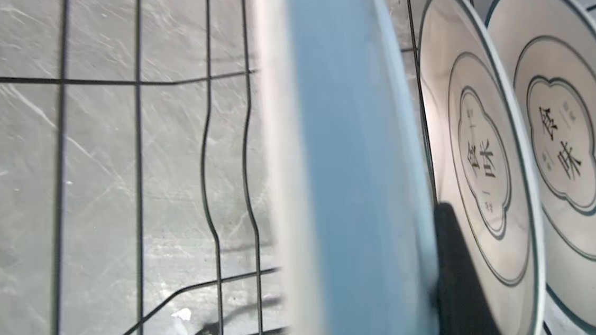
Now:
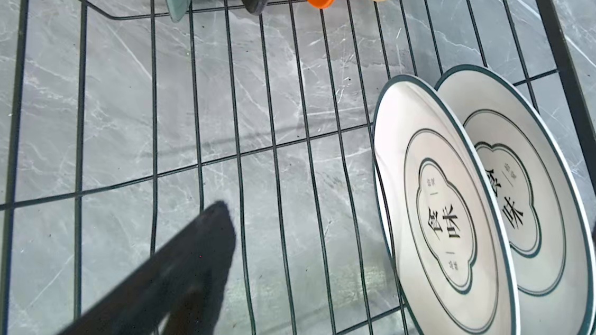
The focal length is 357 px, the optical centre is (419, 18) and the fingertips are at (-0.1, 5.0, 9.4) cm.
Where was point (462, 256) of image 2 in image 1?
[497, 198]
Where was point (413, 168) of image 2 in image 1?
[455, 97]
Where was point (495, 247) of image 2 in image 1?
[528, 193]
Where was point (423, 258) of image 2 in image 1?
[464, 195]
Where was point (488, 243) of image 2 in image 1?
[520, 186]
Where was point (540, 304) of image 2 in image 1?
[595, 270]
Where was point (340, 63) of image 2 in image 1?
out of view
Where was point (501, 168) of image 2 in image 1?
[558, 107]
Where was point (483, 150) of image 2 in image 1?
[539, 85]
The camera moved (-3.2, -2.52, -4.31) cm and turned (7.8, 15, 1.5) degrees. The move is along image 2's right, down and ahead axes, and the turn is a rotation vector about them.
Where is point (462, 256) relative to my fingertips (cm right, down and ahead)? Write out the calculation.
In image 1: (497, 198)
Lens distortion: small
Without the rotation = (497, 198) rotated by (-7.8, -15, -1.5) degrees = (410, 257)
Disparity in x = 410 - 462 = -52 px
Pixels from centre = 410 - 419 = -9 px
Depth = (focal length · move right - pixels from centre · move ahead) / disparity = (357 · (-3.2) - (-9) · (-4.31)) / (-52) = (-1142.4 - 38.79) / (-52) = -1181.19 / (-52) = 22.7 cm
Right of the camera ≈ 2.8 cm
Down from the camera ≈ 14.2 cm
From the fingertips = (right, down, depth) - fingertips = (2.8, 14.2, 22.7) - (-0.1, 5.0, 9.4) = (2.9, 9.2, 13.3) cm
Would closing now pinch that exact spot? no
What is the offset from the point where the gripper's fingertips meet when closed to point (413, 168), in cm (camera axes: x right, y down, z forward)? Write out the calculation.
In image 1: (455, 97)
Lens distortion: small
Without the rotation = (455, 97) rotated by (-7.8, -15, -1.5) degrees = (363, 151)
Disparity in x = 363 - 413 = -50 px
Pixels from centre = 363 - 419 = -56 px
Depth = (focal length · move right - pixels from centre · move ahead) / disparity = (357 · (-3.2) - (-56) · (-4.31)) / (-50) = (-1142.4 - 241.36) / (-50) = -1383.76 / (-50) = 27.7 cm
Right of the camera ≈ -0.4 cm
Down from the camera ≈ 10.9 cm
From the fingertips = (right, down, depth) - fingertips = (-0.4, 10.9, 27.7) - (-0.1, 5.0, 9.4) = (-0.3, 5.9, 18.3) cm
Would closing now pinch that exact spot? no
